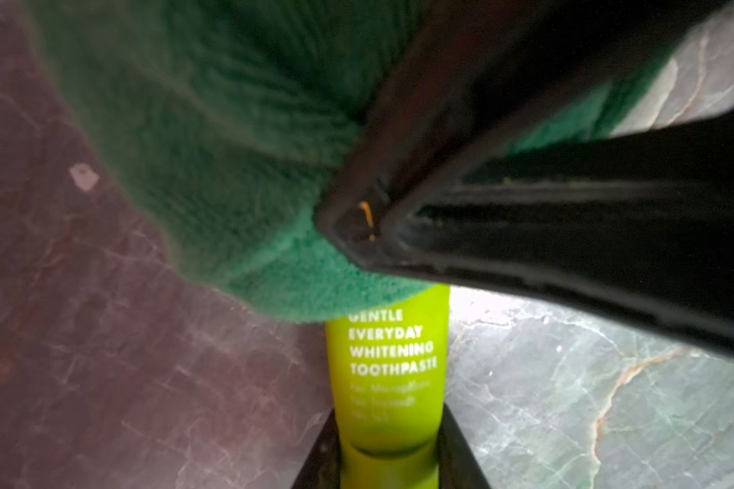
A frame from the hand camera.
What's the hand-relative offset to the toothpaste tube near [388, 378]? Round it.
=> 0.00 m left / 0.03 m up / 0.01 m back
